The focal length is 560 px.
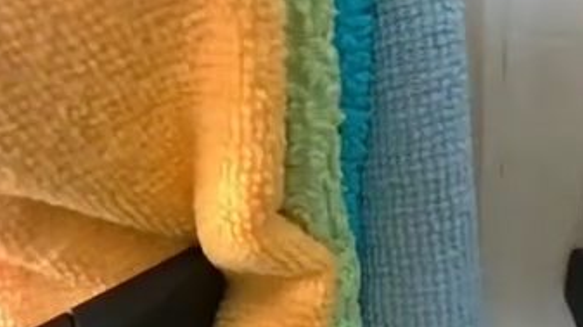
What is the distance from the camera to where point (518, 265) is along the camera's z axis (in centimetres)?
9.7

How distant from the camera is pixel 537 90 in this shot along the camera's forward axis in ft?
0.30

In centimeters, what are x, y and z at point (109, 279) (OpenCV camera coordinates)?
(-3.3, 2.1, 10.6)

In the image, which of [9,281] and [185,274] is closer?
[185,274]

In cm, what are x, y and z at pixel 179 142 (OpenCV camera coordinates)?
(-1.8, -0.3, 9.4)

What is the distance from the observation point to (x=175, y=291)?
85 millimetres

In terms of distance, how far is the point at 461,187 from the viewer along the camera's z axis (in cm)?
9.6

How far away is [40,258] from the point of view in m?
0.11

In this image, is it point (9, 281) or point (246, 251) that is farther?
point (9, 281)

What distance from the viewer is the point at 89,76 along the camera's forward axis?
0.296 feet

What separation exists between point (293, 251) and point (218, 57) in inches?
1.26

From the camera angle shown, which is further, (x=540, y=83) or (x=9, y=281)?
(x=9, y=281)

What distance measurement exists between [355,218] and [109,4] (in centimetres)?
5.3

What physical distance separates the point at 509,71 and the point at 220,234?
0.180 ft

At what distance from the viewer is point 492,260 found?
0.323 ft

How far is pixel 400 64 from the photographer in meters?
0.10

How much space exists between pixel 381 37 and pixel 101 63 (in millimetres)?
45
